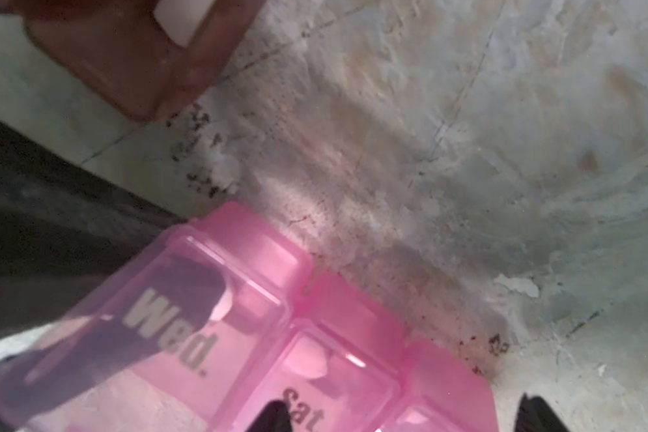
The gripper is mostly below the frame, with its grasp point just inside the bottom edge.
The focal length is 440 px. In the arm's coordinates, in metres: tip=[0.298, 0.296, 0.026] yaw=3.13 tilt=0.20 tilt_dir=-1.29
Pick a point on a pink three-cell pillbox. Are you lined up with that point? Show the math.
Pink three-cell pillbox: pixel (208, 332)
Spot straight below the gripper: (393, 422)
Offset right in the picture ≈ -0.036 m
Offset up in the picture ≈ 0.023 m
Picture right, in the arm's axes = (cos(yaw), sin(yaw)) = (cos(3.13), sin(3.13)) = (-1.000, 0.012)
Picture up, in the arm's axes = (-sin(yaw), cos(yaw)) = (-0.012, -1.000)
Move = offset right · picture right + offset up · picture up = -0.036 · (-1.000, 0.012) + 0.023 · (-0.012, -1.000) = (0.036, -0.023) m
Target = tip + move = (0.298, 0.296) + (0.036, -0.023) = (0.334, 0.273) m
Length of the move = √(0.036² + (-0.023)²) = 0.043 m
Lined up (within 0.02 m)? 0.043 ≥ 0.02, so no
